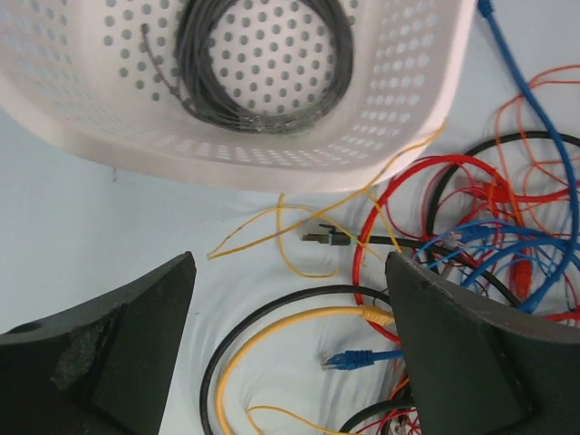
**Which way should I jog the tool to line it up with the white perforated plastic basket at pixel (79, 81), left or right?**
My answer: left.

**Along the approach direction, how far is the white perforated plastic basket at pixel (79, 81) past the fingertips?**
12.1 centimetres more.

